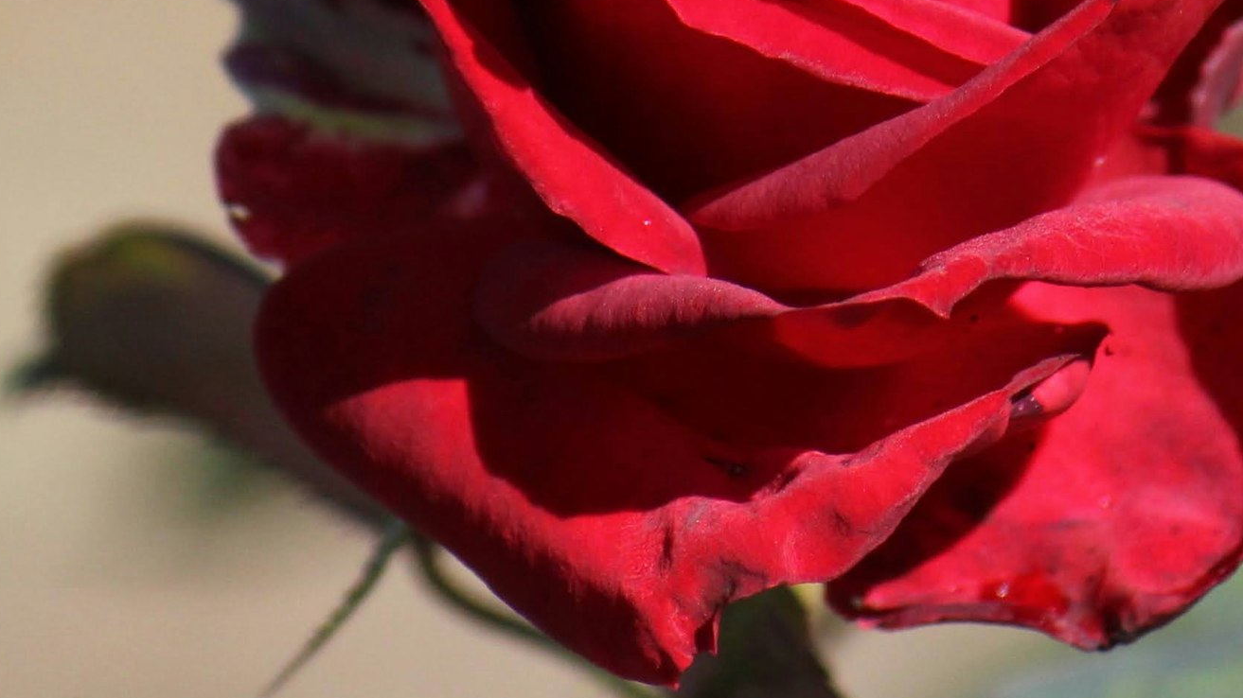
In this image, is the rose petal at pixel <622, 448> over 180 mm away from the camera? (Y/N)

Y

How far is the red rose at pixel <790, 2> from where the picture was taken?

226 mm

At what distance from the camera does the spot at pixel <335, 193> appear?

245 mm

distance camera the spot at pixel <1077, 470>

233 mm

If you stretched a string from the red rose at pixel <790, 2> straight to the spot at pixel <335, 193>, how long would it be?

36 mm

